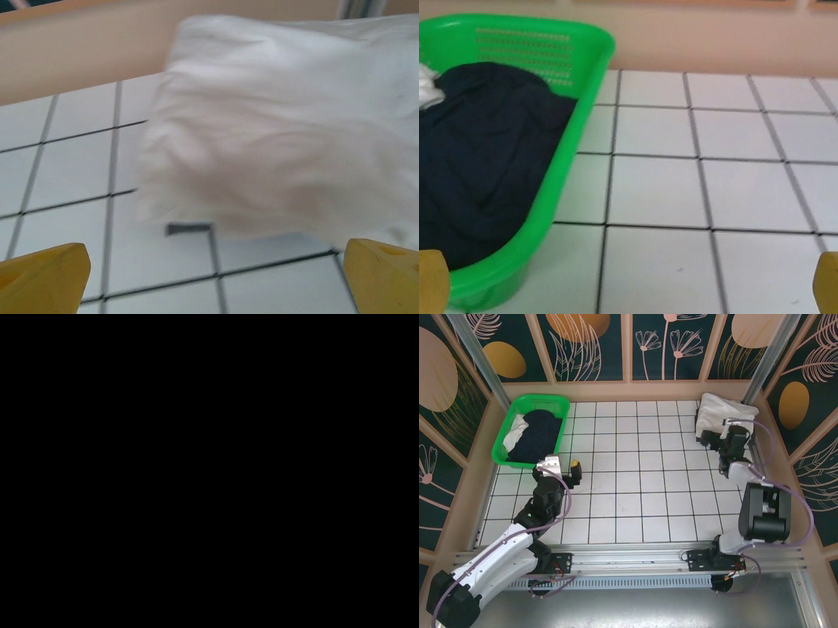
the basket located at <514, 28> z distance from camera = 48 centimeters.
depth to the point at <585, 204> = 37 centimeters.
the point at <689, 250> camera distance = 34 centimeters.
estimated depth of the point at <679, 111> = 50 centimeters.
